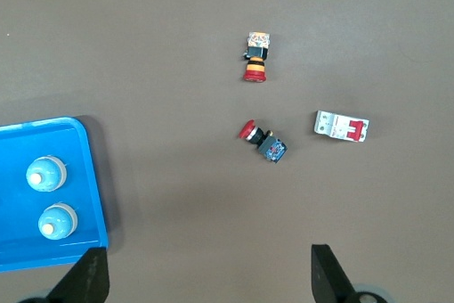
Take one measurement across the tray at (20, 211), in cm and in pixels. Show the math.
Real span ≈ 26.0 cm
Edges: (8, 125), (28, 268)
Span in pixels = √((28 − 8)² + (268 − 125)²) = 144 px
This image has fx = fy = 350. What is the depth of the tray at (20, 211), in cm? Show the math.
Distance = focal length × real span / span in pixels = 350 × 26.0 / 144 = 63.2 cm
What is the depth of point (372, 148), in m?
0.589
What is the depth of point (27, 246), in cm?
64.1
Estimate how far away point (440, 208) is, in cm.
59.2
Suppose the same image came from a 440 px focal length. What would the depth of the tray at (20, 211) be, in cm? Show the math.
Distance = focal length × real span / span in pixels = 440 × 26.0 / 144 = 79.4 cm
